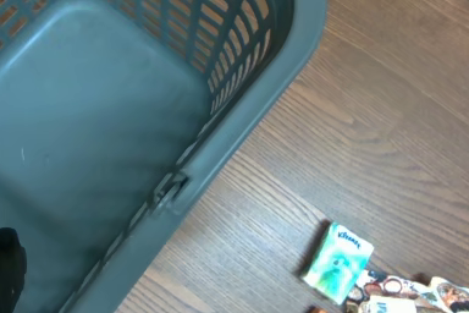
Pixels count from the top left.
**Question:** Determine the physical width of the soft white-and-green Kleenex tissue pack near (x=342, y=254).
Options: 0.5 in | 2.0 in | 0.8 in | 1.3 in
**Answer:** 2.0 in

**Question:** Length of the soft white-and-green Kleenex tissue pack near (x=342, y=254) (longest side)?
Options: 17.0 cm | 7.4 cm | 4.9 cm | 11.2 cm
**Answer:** 7.4 cm

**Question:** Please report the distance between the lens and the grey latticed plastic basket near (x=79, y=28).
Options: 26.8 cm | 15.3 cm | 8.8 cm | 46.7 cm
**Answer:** 46.7 cm

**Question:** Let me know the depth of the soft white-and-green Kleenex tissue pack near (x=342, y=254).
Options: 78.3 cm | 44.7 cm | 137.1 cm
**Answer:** 44.7 cm

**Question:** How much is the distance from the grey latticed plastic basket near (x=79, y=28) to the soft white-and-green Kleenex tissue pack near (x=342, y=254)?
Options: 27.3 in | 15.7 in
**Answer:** 15.7 in

